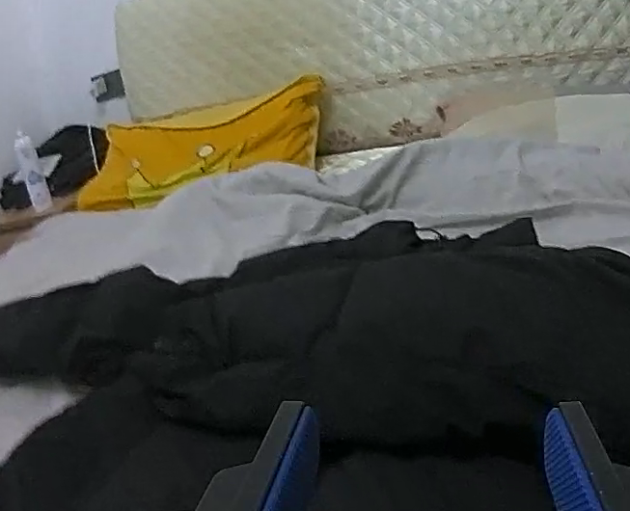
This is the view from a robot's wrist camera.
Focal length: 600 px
<question>What's the z-distance of the spot at 491,391 from the camera (cm)? Number only.</question>
<answer>36.1</answer>
<question>From this vantage point, how far off is the jacket seen at 428,323 (cm)? Number only.</question>
<answer>41.6</answer>
<question>Looking at this photo, what's the depth of the spot at 474,386 (cm)? Number only.</question>
<answer>36.8</answer>
